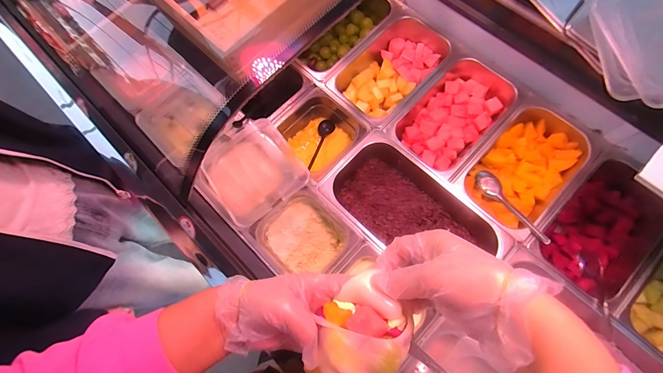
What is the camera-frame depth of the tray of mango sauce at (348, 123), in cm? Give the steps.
Edge pixels: (313, 181), (368, 125)
Physical size across the view: about 16.7 cm
Size in the image = sqrt((368 - 313)^2 + (181 - 125)^2) = 78 px
Focal length: about 310 px
Distance from the camera = focal length * physical size / size in the image = 310 * 16.7 / 78 = 66.4 cm
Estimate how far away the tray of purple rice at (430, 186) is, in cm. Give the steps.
Edge pixels: (359, 145), (500, 258)
Physical size across the view: about 35.3 cm
Size in the image = sqrt((500 - 359)^2 + (258 - 145)^2) = 181 px
Distance from the camera = focal length * physical size / size in the image = 310 * 35.3 / 181 = 60.5 cm
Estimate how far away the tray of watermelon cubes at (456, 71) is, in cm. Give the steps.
Edge pixels: (469, 57), (398, 139)
Physical size across the view: about 22.3 cm
Size in the image = sqrt((469 - 398)^2 + (139 - 57)^2) = 108 px
Distance from the camera = focal length * physical size / size in the image = 310 * 22.3 / 108 = 64.0 cm
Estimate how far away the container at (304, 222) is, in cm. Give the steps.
Edge pixels: (277, 205), (345, 272)
Physical size across the view: about 18.8 cm
Size in the image = sqrt((345 - 277)^2 + (272 - 205)^2) = 95 px
Distance from the camera = focal length * physical size / size in the image = 310 * 18.8 / 95 = 61.3 cm
